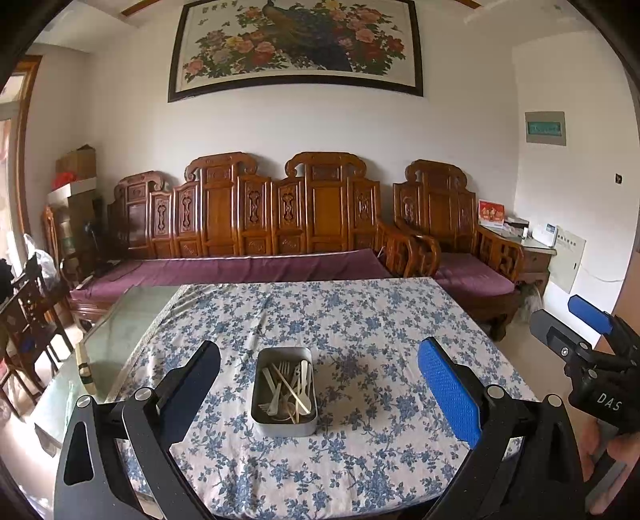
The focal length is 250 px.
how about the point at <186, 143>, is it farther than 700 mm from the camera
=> Yes.
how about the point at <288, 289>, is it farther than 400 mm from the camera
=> Yes.
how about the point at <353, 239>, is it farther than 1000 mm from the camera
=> Yes.
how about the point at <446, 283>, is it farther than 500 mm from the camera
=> Yes.
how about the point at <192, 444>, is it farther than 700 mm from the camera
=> No.
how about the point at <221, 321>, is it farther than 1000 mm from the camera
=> No.
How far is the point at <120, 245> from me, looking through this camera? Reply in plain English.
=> I'd say 1464 mm.
